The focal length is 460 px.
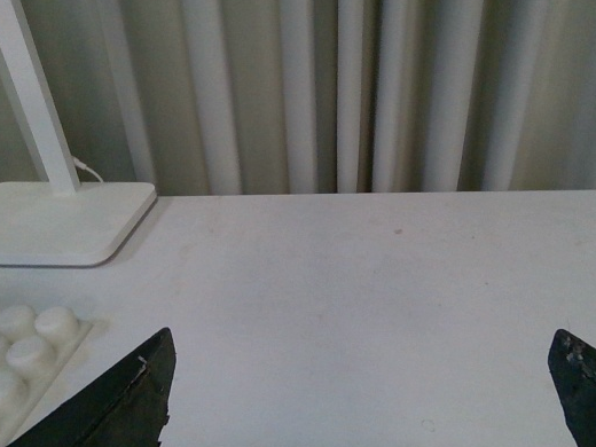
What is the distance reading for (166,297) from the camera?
398 mm

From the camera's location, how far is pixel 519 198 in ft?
1.79

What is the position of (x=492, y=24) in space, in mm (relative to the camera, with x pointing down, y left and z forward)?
(-222, -217, 504)

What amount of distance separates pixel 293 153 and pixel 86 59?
278 millimetres

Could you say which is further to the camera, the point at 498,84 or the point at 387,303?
the point at 498,84

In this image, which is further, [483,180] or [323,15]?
[483,180]

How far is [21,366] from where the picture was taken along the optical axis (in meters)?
0.30

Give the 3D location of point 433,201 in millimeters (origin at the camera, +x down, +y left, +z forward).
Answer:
(-27, -165, 549)

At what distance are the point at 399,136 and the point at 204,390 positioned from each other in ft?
1.27

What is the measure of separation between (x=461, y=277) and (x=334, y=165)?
255mm

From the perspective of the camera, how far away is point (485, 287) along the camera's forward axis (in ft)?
1.28

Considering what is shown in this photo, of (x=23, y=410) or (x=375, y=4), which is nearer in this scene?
(x=23, y=410)

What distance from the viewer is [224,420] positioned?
11.11 inches

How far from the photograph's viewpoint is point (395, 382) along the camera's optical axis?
301 mm

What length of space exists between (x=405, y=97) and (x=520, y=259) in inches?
9.18

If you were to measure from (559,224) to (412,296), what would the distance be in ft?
0.73

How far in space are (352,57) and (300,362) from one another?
34.9cm

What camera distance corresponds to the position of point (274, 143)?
0.60 metres

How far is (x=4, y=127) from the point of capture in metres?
0.60

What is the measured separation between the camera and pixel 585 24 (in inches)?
19.49

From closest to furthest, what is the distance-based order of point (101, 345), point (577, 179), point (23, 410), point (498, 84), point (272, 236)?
point (23, 410) → point (101, 345) → point (272, 236) → point (498, 84) → point (577, 179)

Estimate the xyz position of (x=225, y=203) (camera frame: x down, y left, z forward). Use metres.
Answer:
(-0.024, 0.089, 0.564)

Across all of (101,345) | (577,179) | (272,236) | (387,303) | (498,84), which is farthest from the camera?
(577,179)
